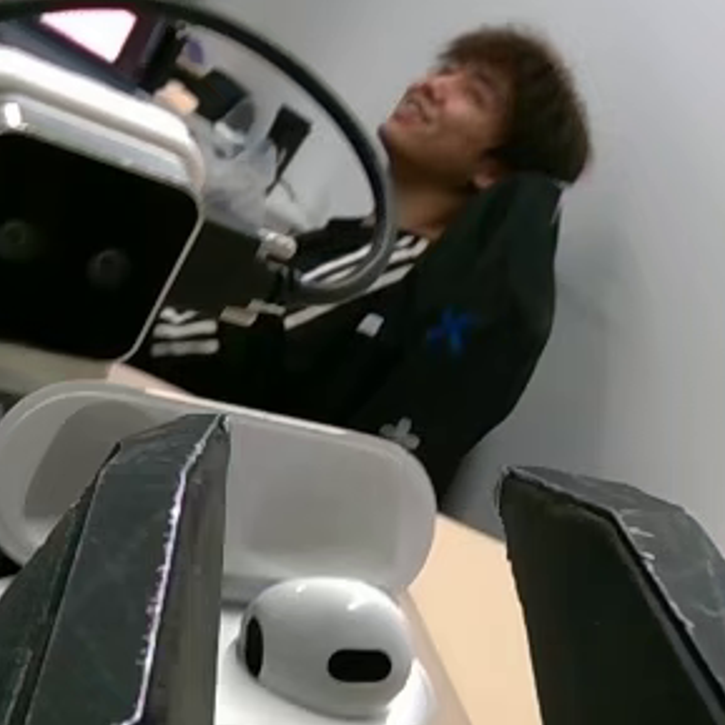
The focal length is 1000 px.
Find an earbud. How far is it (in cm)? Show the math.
Position in the image: (324, 643)
Edges: (244, 648), (412, 648)
Span in the image = 412 - 244 = 168 px
Physical span ≈ 1.8 cm
Depth = focal length * physical span / span in the image = 1000 * 1.8 / 168 = 10.7 cm
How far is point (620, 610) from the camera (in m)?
0.07
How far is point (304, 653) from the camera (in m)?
0.11
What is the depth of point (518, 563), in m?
0.11
